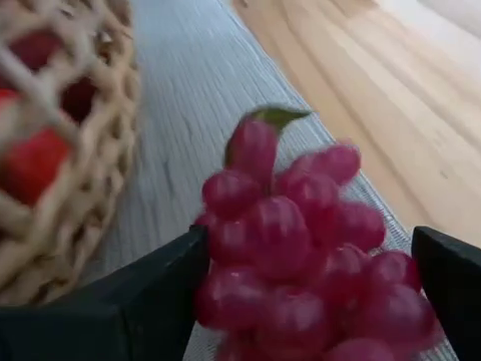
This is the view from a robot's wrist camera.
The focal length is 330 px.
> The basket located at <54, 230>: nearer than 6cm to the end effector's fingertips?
No
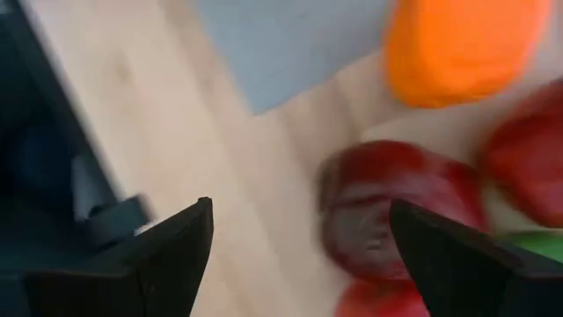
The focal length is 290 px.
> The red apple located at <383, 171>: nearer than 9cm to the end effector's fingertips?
Yes
